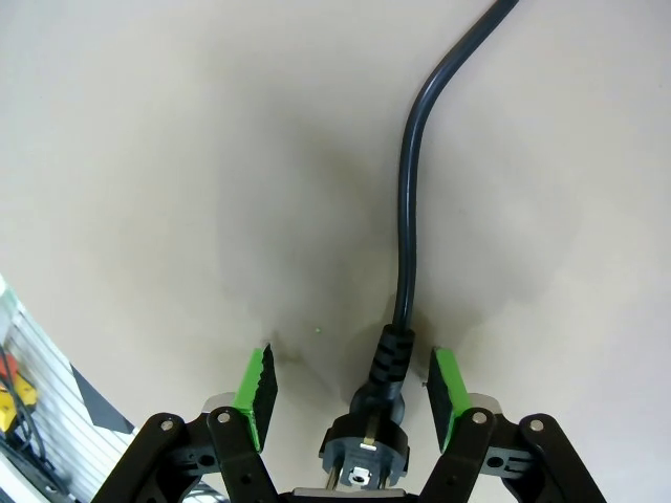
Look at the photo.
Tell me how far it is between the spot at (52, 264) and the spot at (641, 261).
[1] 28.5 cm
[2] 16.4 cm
1
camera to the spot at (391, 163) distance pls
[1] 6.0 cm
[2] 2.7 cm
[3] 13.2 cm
3
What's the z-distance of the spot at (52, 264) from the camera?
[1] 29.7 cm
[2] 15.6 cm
2
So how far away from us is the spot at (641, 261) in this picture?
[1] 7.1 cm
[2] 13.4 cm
2
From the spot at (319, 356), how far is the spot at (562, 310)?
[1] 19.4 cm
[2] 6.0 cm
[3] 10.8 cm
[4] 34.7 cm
3
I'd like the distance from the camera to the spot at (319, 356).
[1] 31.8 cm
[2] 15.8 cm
2
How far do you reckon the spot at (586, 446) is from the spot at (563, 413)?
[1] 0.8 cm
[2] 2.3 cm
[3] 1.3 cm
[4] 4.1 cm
4
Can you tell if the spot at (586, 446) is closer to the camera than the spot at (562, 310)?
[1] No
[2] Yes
1
